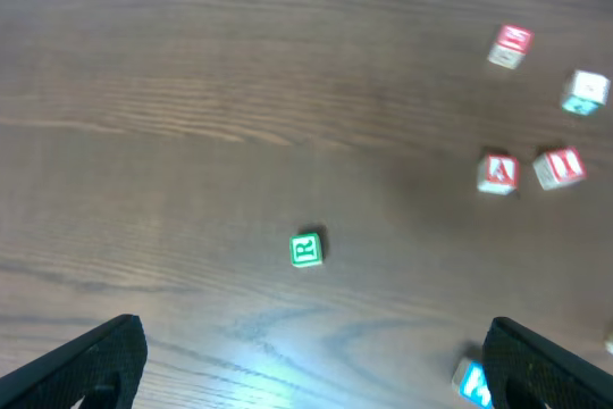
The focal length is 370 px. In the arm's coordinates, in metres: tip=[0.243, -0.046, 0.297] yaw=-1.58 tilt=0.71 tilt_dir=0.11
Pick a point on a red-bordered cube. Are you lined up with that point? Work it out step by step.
Red-bordered cube: pixel (497, 177)
Spot straight below the gripper: (337, 308)
Gap right in the image: about 0.165 m
Gap up in the image: about 0.132 m
Image right, in the arm's axes = (cos(yaw), sin(yaw)) = (cos(-1.58), sin(-1.58)) = (-0.009, -1.000)
Image up, in the arm's axes = (-sin(yaw), cos(yaw)) = (1.000, -0.009)
Move = gap right * image right + gap up * image up = 0.165 * (-0.009, -1.000) + 0.132 * (1.000, -0.009) = (0.131, -0.166) m
Goal = tip + move = (0.243, -0.046) + (0.131, -0.166) = (0.374, -0.212) m
Distance to move = sqrt(0.131^2 + (-0.166)^2) = 0.211 m
Lined up (within 0.02 m)? 0.211 >= 0.02, so no
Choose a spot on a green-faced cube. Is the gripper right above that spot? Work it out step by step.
Green-faced cube: pixel (305, 253)
Spot straight below the gripper: (337, 308)
Gap right in the image: about -0.032 m
Gap up in the image: about 0.055 m
Image right, in the arm's axes = (cos(yaw), sin(yaw)) = (cos(-1.58), sin(-1.58)) = (-0.009, -1.000)
Image up, in the arm's axes = (-sin(yaw), cos(yaw)) = (1.000, -0.009)
Move = gap right * image right + gap up * image up = -0.032 * (-0.009, -1.000) + 0.055 * (1.000, -0.009) = (0.055, 0.032) m
Goal = tip + move = (0.243, -0.046) + (0.055, 0.032) = (0.298, -0.014) m
Distance to move = sqrt(0.055^2 + 0.032^2) = 0.064 m
Lined up (within 0.02 m)? 0.064 >= 0.02, so no
